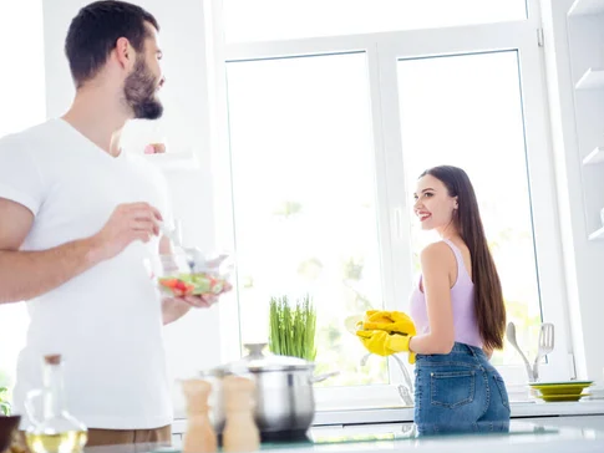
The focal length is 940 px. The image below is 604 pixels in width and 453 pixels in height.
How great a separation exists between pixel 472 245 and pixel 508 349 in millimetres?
1057

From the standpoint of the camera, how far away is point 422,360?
2.76 m

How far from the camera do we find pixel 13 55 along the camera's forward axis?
4026mm

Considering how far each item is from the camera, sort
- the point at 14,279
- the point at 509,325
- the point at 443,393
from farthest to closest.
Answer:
the point at 509,325, the point at 443,393, the point at 14,279

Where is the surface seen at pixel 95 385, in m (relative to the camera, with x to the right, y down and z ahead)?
(-0.37, 0.29, 1.70)

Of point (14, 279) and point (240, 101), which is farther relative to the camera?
point (240, 101)

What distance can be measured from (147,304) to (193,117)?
2074mm

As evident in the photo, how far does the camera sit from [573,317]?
12.4ft

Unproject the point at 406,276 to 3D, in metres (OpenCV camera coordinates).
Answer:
(0.43, 0.21, 3.89)

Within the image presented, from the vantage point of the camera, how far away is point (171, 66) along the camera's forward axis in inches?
150

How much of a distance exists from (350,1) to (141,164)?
235cm

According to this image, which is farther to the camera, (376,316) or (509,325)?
(509,325)

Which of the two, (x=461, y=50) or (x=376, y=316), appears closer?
(x=376, y=316)

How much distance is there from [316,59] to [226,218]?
79 centimetres

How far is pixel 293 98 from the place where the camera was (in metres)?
4.07

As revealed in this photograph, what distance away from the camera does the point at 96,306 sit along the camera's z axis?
1741mm

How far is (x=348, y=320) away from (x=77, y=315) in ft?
5.63

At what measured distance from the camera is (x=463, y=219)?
3017mm

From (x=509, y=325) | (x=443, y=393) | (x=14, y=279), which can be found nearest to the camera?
(x=14, y=279)

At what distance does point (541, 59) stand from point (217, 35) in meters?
1.38

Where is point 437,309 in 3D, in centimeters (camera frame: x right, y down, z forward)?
(39, 24, 273)

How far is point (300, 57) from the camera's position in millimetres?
4075

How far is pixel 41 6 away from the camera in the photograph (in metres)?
3.83
